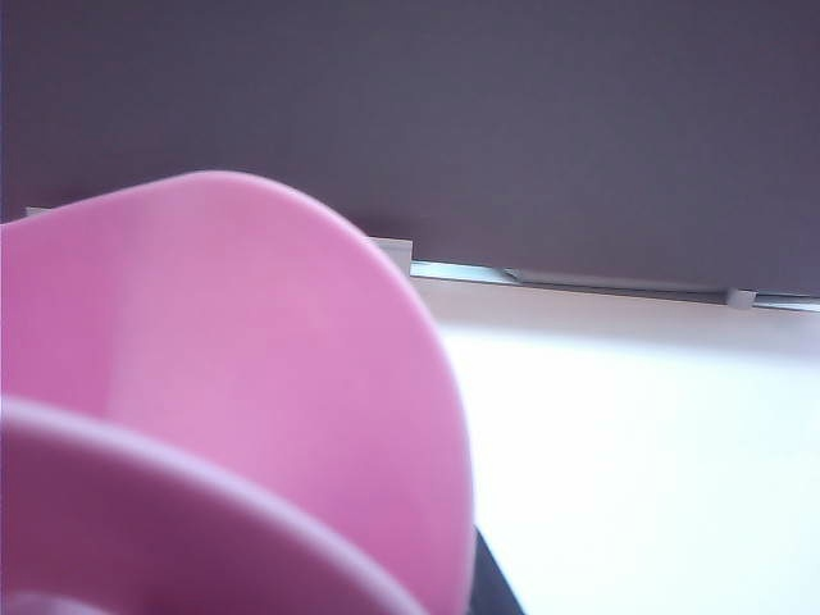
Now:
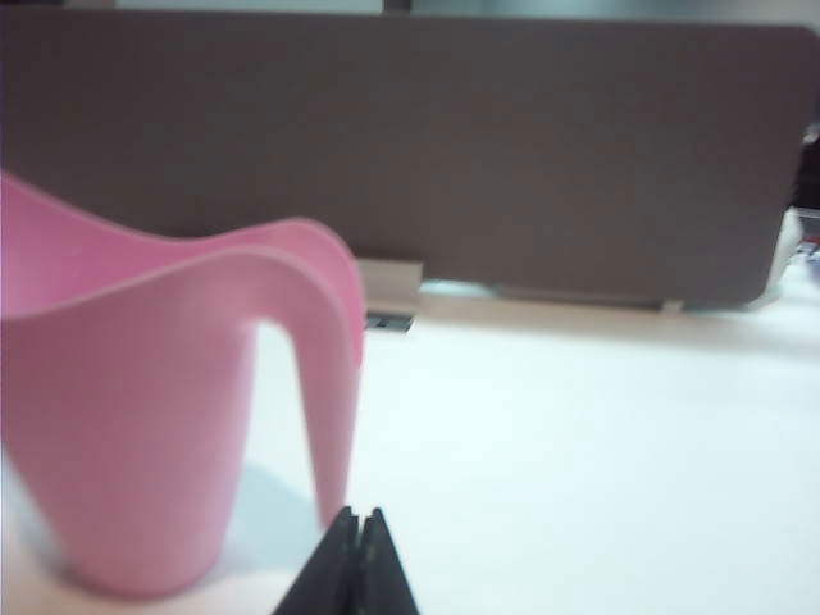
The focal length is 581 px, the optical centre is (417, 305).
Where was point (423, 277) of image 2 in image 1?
[414, 259]
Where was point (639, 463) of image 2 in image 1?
[795, 580]
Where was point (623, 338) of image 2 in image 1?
[690, 345]
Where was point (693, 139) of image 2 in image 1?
[800, 69]
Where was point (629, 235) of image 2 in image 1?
[697, 203]
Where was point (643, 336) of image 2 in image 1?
[714, 340]
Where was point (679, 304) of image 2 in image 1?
[752, 294]
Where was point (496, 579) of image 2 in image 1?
out of view
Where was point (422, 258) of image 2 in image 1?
[412, 238]
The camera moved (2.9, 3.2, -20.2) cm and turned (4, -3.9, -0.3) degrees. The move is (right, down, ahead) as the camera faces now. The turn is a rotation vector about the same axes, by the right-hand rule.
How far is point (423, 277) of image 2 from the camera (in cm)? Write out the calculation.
Same point in image 1: (414, 259)
Lens distortion: small
Without the rotation = (414, 259) rotated by (-4, 3.9, 0.3) degrees = (454, 300)
Disparity in x = 454 - 423 = 31 px
Pixels from centre = 454 - 417 = 37 px
Depth = (focal length * move right - pixels from centre * move ahead) / disparity = (581 * 2.9 - 37 * (-20.2)) / 31 = (1684.9 - (-747.4)) / 31 = 2432.3 / 31 = 78.5 cm
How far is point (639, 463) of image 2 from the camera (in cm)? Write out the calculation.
Same point in image 1: (795, 580)
Lens distortion: small
Without the rotation = (795, 580) rotated by (-4, 3.9, 0.3) degrees = (868, 649)
Disparity in x = 868 - 639 = 229 px
Pixels from centre = 868 - 417 = 451 px
Depth = (focal length * move right - pixels from centre * move ahead) / disparity = (581 * 2.9 - 451 * (-20.2)) / 229 = (1684.9 - (-9110.2)) / 229 = 10795.1 / 229 = 47.1 cm
